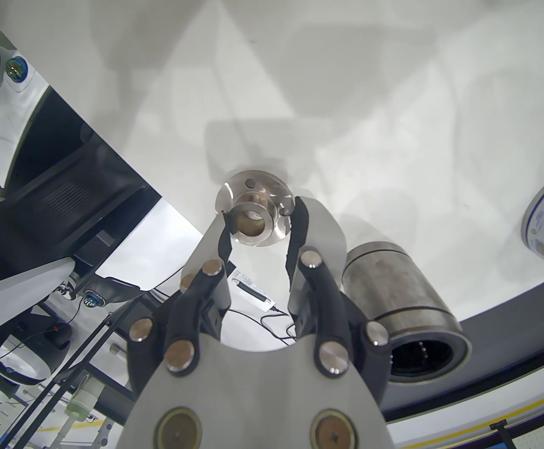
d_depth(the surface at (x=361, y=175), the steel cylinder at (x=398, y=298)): 2.5 cm
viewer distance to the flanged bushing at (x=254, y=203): 11.8 cm
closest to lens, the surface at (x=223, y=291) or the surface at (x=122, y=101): the surface at (x=223, y=291)
